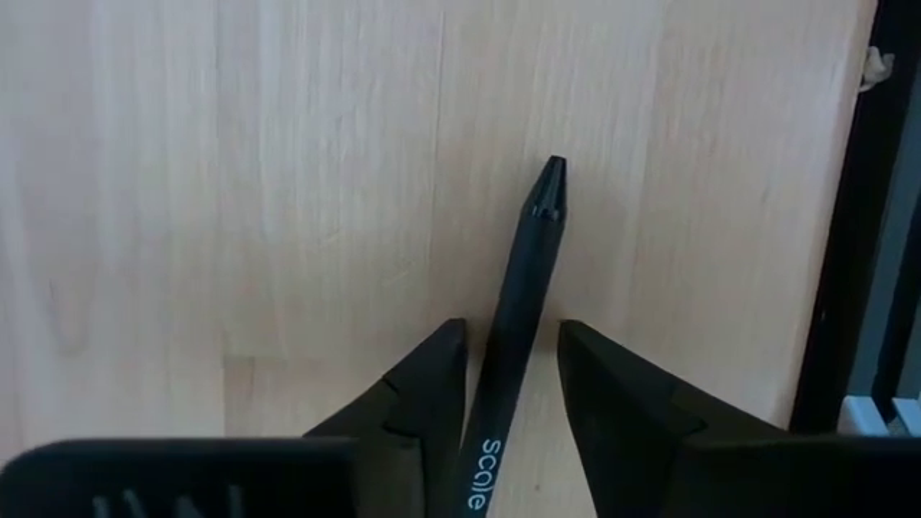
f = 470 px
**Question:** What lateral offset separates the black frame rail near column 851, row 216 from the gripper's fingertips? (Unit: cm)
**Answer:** Right: 7.8 cm.

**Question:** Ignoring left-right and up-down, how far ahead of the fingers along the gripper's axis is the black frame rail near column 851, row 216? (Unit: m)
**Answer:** Approx. 0.006 m.

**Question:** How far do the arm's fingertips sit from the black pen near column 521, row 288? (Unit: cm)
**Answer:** Approx. 1.6 cm.

